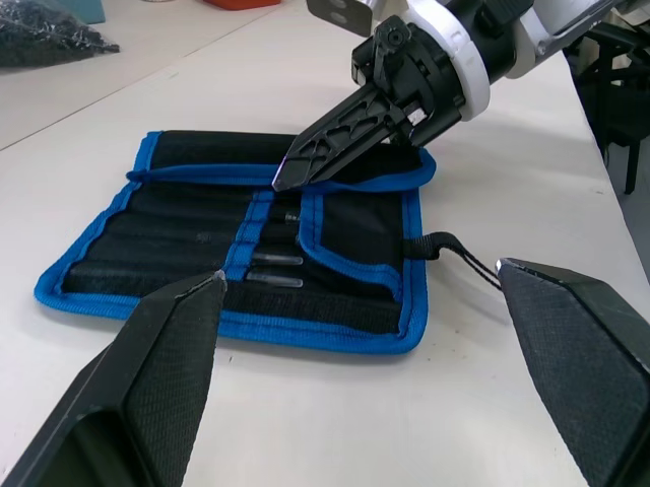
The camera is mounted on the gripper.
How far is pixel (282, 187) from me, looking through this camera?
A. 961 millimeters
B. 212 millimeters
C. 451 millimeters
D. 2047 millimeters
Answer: B
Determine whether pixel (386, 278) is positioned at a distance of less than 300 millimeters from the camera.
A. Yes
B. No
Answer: A
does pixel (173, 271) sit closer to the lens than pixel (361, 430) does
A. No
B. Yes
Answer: A
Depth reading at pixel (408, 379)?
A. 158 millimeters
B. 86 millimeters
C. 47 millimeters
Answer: A
